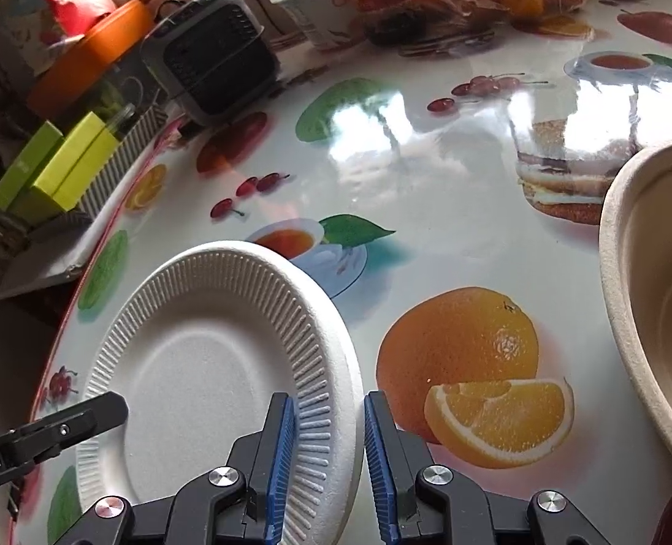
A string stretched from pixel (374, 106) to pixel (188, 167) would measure 200 millimeters.
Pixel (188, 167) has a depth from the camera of 354 millimeters.
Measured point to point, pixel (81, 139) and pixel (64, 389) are 388 millimeters apart.
